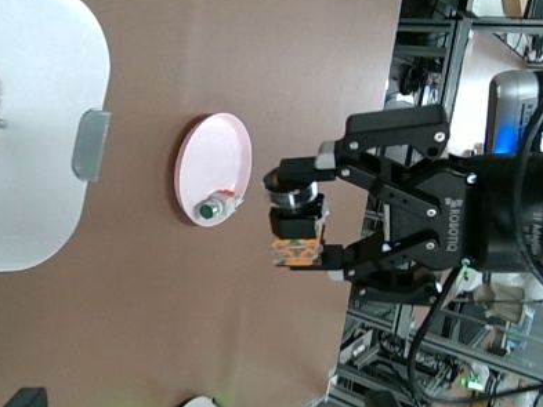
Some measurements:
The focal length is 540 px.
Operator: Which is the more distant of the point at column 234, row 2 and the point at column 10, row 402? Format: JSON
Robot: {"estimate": "point at column 234, row 2"}
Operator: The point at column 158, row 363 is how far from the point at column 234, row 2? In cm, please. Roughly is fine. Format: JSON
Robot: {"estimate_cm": 59}
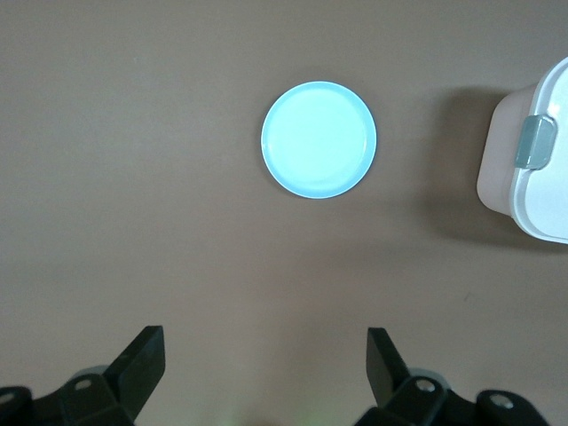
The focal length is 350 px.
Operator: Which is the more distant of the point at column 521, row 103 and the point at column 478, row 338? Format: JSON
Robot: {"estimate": "point at column 478, row 338"}
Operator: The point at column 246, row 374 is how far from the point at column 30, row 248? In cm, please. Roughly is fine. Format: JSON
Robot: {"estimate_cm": 45}
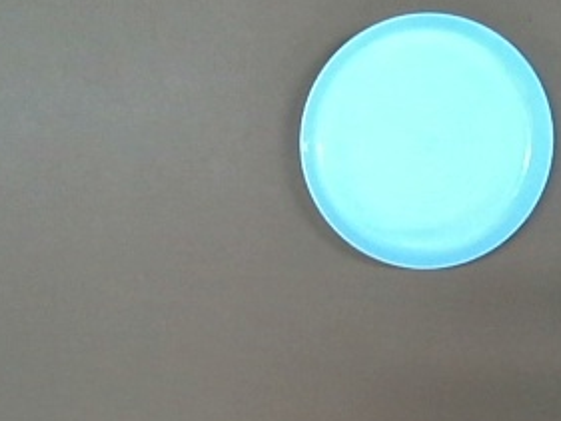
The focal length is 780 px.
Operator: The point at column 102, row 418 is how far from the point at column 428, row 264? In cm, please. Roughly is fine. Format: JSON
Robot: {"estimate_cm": 28}
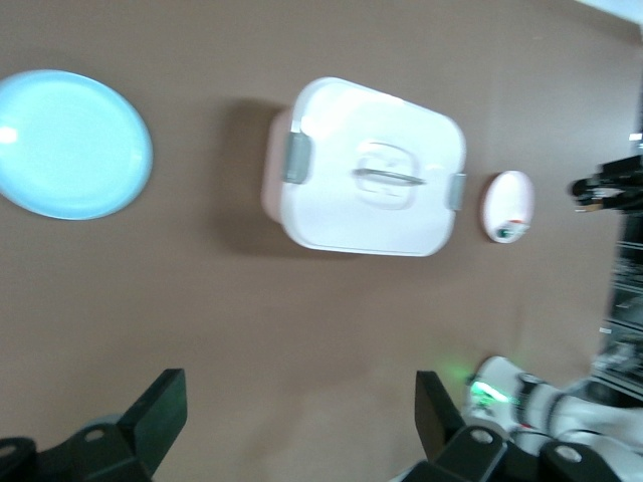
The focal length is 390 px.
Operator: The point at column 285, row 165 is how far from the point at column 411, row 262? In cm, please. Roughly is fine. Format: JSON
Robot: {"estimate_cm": 45}
